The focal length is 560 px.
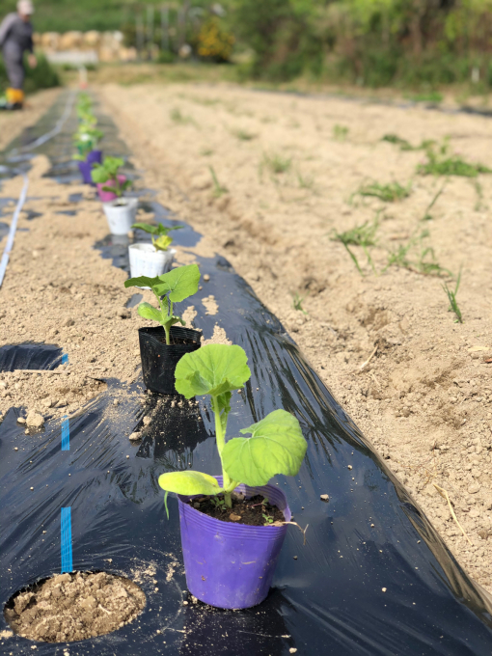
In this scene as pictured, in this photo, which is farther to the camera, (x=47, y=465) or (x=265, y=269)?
(x=265, y=269)

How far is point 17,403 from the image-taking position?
2.43 metres

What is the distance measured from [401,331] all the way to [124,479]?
1.81 metres

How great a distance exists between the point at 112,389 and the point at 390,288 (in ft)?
6.38

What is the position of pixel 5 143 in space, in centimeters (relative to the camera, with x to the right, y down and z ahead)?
(-401, -307, 924)

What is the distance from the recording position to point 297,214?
17.1 ft

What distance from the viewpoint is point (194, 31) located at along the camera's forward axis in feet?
149

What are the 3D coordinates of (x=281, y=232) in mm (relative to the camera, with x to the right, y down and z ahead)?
(304, -828, 4789)

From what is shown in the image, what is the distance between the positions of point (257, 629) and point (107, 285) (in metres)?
2.51

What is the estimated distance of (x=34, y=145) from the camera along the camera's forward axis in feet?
29.4

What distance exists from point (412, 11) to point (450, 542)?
69.2 ft

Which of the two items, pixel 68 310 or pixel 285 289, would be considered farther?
pixel 285 289

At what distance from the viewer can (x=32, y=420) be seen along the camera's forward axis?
230cm

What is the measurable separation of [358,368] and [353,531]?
1.29m

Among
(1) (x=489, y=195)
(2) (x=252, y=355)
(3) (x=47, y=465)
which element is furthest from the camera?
(1) (x=489, y=195)

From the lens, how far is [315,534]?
1890mm

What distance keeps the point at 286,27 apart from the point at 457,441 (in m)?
27.8

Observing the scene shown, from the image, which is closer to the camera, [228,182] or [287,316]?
[287,316]

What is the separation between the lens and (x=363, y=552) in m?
1.84

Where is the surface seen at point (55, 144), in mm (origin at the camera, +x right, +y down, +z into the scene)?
(-3138, -3027, 9148)

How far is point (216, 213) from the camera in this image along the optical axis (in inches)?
221

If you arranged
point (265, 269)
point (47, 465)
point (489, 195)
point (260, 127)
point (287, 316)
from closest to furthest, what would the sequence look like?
point (47, 465) < point (287, 316) < point (265, 269) < point (489, 195) < point (260, 127)

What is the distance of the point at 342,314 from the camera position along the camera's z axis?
365 cm
